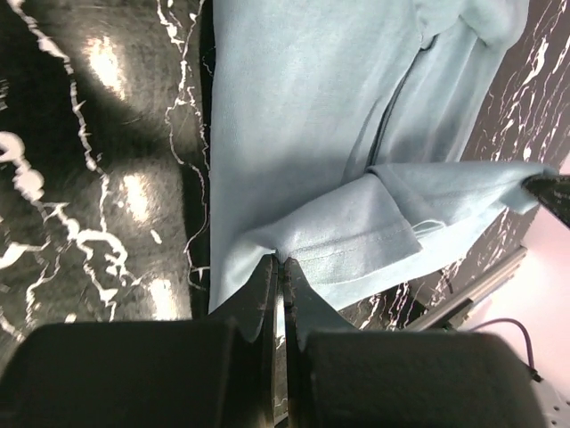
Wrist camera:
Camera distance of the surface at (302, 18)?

The camera sees the surface at (302, 18) at a depth of 15.7 cm.

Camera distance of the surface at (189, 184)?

The camera sees the surface at (189, 184) at a depth of 17.7 cm.

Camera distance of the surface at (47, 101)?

The camera sees the surface at (47, 101) at a depth of 12.6 cm.

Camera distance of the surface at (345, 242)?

The camera sees the surface at (345, 242) at a depth of 17.7 cm.

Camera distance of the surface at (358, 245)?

The camera sees the surface at (358, 245) at a depth of 18.1 cm.

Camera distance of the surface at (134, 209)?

The camera sees the surface at (134, 209) at a depth of 16.6 cm.

